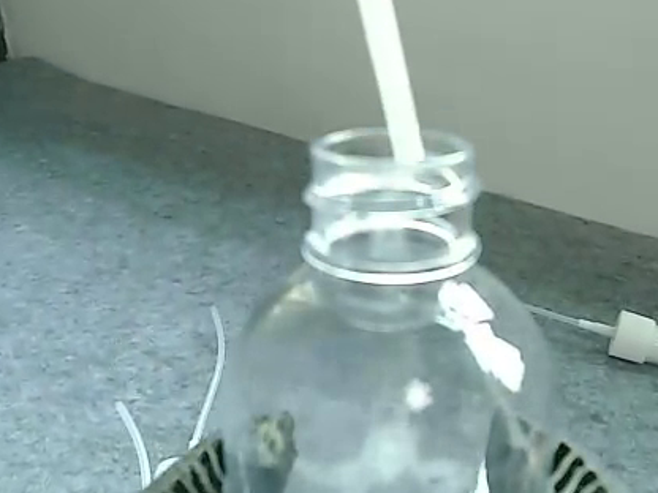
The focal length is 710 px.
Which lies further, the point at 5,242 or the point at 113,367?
the point at 5,242

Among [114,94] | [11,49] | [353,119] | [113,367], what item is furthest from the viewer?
[11,49]

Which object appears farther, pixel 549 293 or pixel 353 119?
pixel 353 119

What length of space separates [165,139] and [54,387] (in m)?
0.291

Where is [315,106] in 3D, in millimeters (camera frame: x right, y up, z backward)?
(-10, 108, -561)

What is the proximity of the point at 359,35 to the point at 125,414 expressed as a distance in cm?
32.1

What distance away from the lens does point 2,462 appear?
0.284m

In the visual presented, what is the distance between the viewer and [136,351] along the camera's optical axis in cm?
34.4

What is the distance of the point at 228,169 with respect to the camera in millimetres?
526

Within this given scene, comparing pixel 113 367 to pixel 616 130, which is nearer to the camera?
pixel 113 367

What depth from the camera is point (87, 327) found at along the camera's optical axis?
0.359 metres

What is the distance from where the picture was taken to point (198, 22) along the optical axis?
0.592 metres

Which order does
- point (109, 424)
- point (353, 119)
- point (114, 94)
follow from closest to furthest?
1. point (109, 424)
2. point (353, 119)
3. point (114, 94)

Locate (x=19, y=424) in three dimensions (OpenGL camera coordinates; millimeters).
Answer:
(-127, -74, -302)

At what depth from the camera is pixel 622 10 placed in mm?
409

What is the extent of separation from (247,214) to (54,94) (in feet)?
0.945

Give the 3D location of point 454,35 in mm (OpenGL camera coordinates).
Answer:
(83, 138, -473)

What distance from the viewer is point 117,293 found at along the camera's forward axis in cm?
38.7

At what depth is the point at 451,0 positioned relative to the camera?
0.466 meters

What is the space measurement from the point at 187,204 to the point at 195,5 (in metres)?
0.196

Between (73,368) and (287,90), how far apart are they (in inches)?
12.11

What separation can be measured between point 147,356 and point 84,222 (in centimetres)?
14.8

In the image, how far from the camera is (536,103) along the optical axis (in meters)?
0.459
